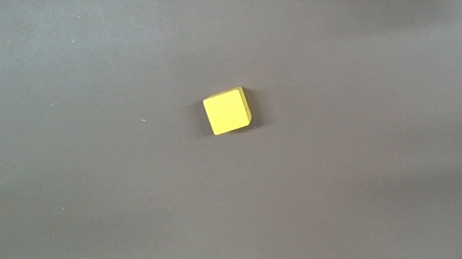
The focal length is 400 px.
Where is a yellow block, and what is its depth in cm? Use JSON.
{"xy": [228, 111], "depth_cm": 51.0}
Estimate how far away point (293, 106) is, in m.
0.56
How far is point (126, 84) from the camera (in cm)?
55.2
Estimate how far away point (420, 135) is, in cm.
56.5
